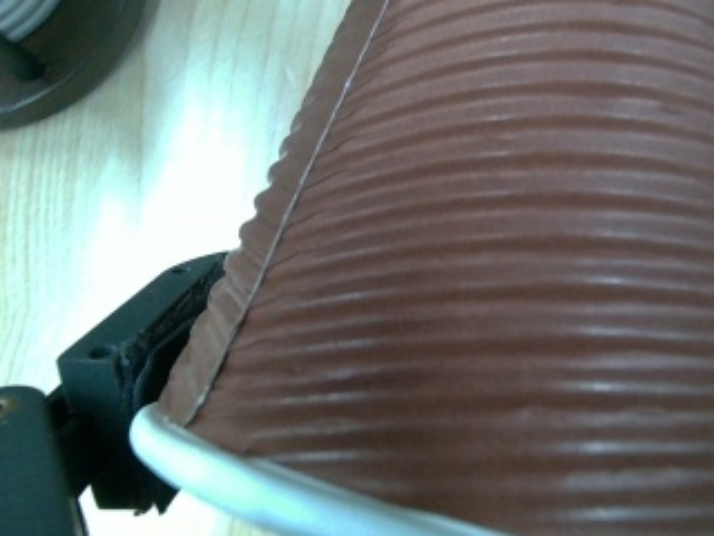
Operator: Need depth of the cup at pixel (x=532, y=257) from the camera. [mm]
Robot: 49mm.
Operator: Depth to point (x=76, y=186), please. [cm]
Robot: 15.3cm.
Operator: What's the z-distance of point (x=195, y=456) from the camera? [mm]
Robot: 57mm.
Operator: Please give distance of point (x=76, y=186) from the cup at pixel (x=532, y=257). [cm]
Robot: 14.8cm.
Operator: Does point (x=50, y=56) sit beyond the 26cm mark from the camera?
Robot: No.
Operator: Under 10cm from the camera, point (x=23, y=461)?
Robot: Yes.
